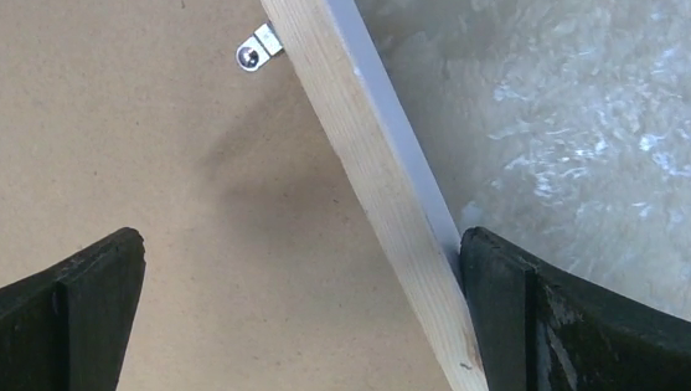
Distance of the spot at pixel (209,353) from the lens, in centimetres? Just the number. 22.8
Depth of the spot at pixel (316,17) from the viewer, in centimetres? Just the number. 12.7
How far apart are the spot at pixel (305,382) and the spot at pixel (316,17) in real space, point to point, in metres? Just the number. 0.155
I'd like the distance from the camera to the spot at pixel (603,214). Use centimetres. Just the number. 21.1
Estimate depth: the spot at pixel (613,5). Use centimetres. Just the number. 18.2
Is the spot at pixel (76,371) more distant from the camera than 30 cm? No.
